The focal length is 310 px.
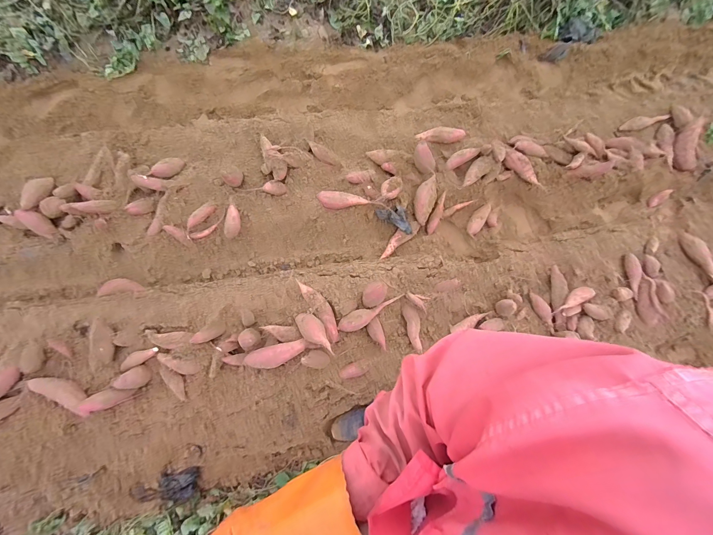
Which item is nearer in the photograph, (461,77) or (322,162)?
(322,162)

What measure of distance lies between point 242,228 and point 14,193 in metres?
1.025

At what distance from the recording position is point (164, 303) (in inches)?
47.50

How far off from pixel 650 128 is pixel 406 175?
127.3 centimetres

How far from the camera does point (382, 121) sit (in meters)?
1.535

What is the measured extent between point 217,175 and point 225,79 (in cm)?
70.9

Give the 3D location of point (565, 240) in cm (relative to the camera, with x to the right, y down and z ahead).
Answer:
(92.5, -12.0, 139.5)

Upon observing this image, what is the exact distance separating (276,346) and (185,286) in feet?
1.619

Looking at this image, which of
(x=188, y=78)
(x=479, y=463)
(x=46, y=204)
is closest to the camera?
(x=479, y=463)

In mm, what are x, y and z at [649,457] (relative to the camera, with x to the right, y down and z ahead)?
(128, 83, 138)

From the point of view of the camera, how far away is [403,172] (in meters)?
1.435

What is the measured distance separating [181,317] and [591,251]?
169.6cm

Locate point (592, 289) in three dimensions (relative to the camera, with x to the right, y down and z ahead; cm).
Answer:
(96.1, 9.1, 128.4)

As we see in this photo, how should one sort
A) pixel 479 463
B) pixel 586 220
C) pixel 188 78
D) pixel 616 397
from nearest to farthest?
pixel 616 397 < pixel 479 463 < pixel 586 220 < pixel 188 78

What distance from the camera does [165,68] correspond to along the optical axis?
1689 millimetres

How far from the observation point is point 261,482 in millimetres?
1124

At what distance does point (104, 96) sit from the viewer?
163.5 cm

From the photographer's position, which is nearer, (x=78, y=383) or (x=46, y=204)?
(x=78, y=383)

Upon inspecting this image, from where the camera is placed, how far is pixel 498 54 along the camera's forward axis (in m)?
1.748

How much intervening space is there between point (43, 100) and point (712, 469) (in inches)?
99.64

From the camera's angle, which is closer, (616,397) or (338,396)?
(616,397)

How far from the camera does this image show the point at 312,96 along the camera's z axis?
1.682m

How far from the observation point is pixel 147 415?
3.713 ft
